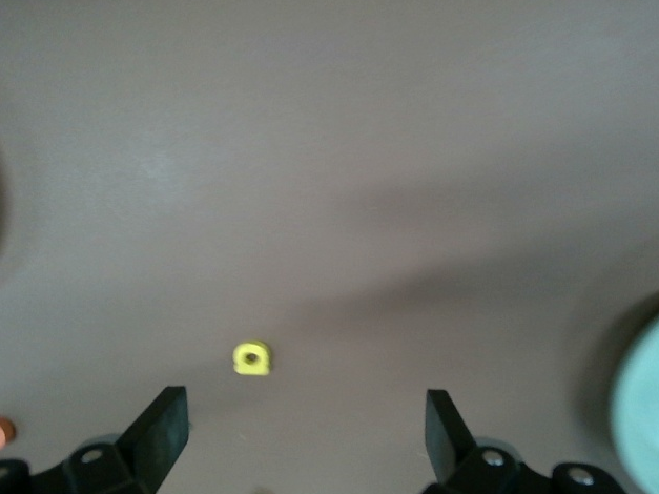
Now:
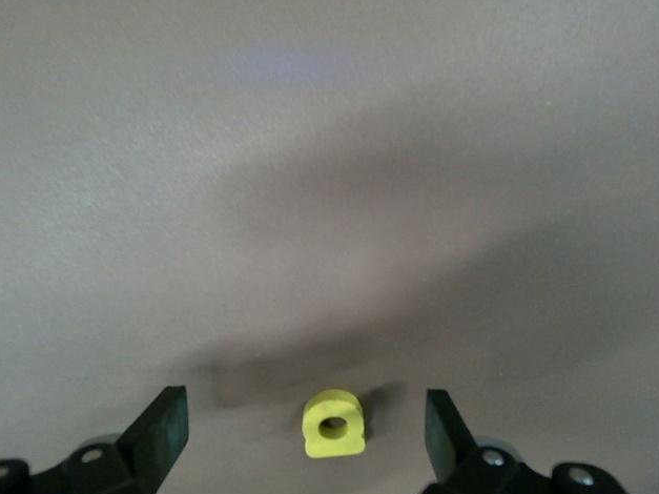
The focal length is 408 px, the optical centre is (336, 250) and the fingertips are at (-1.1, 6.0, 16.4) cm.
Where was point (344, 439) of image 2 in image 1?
[257, 366]
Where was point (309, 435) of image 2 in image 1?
[238, 361]
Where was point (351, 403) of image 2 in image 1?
[263, 348]
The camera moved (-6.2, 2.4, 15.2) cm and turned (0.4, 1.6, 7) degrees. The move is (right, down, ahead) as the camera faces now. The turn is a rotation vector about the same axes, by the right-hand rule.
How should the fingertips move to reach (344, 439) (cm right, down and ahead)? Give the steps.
Match in image 1: (257, 366)
Lens distortion: small
Without the rotation = (257, 366) rotated by (-0.4, -1.6, -7) degrees = (260, 379)
Parallax in x = 260 - 344 = -84 px
Pixels from centre = 260 - 336 = -76 px
Depth = (focal length * move right - pixels from centre * move ahead) / parallax = (408 * (-6.2) - (-76) * 15.2) / (-84) = (-2529.6 - (-1155.2)) / (-84) = -1374.4 / (-84) = 16.4 cm
Right of the camera = (x - centre x) * depth / focal length = (344 - 336) * 16.4 / 408 = 0.3 cm
Down from the camera = (y - centre y) * depth / focal length = (439 - 250) * 16.4 / 408 = 7.6 cm
Offset = (right, down, depth) - fingertips = (0.3, 7.6, 16.4) - (-1.1, 6.0, 16.4) = (1.4, 1.6, 0.0) cm
Between the fingers? maybe
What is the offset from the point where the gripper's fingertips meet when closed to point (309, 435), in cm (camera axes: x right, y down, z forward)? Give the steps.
Match in image 1: (238, 361)
Lens distortion: small
Without the rotation = (238, 361) rotated by (-0.4, -1.6, -7) degrees = (240, 377)
Parallax in x = 240 - 309 = -69 px
Pixels from centre = 240 - 336 = -96 px
Depth = (focal length * move right - pixels from centre * move ahead) / parallax = (408 * (-6.2) - (-96) * 15.2) / (-69) = (-2529.6 - (-1459.2)) / (-69) = -1070.4 / (-69) = 15.5 cm
Right of the camera = (x - centre x) * depth / focal length = (309 - 336) * 15.5 / 408 = -1.0 cm
Down from the camera = (y - centre y) * depth / focal length = (435 - 250) * 15.5 / 408 = 7.0 cm
Offset = (right, down, depth) - fingertips = (-1.0, 7.0, 15.5) - (-1.1, 6.0, 16.4) = (0.1, 1.0, -0.9) cm
Between the fingers? yes
